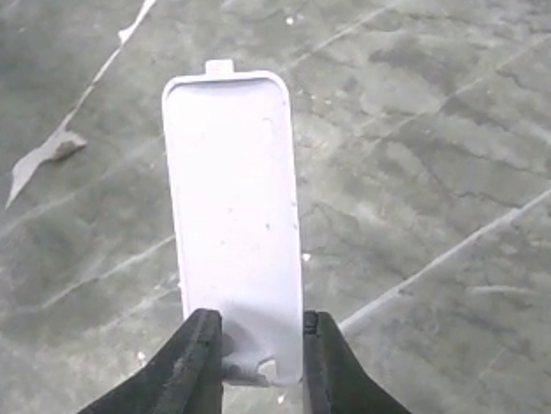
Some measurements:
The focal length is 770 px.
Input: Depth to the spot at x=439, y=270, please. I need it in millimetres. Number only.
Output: 229
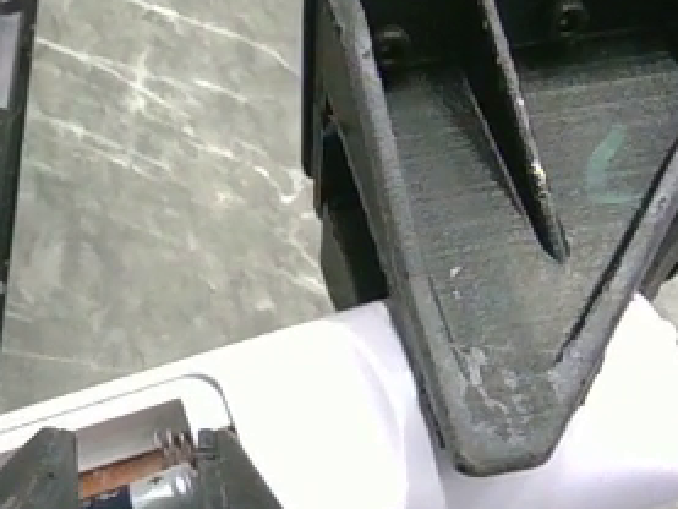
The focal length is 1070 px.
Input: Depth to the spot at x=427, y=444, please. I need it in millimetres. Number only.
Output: 151
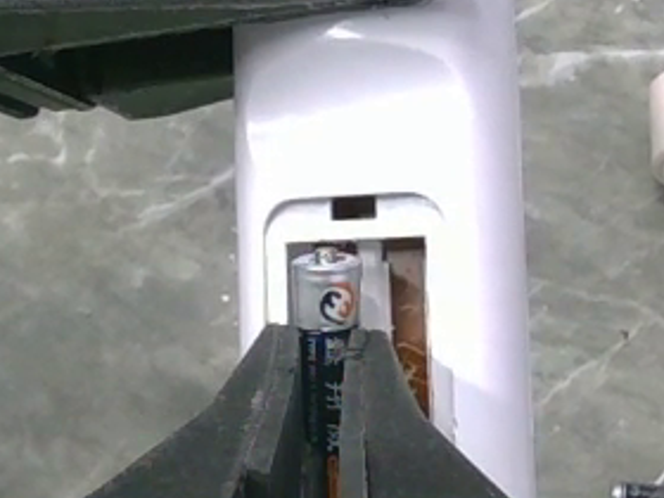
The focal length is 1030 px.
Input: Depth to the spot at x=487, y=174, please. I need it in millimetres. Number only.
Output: 149
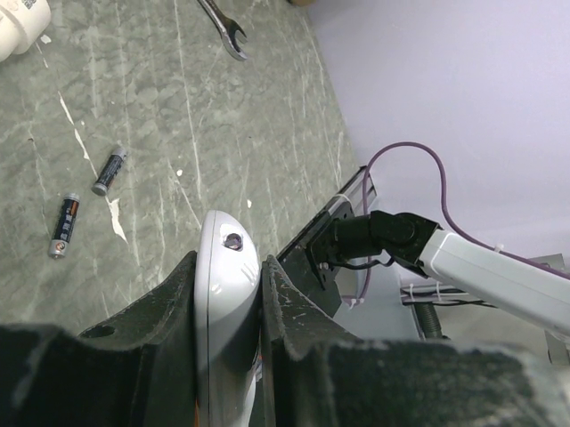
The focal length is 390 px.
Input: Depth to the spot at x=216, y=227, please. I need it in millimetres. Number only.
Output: 121
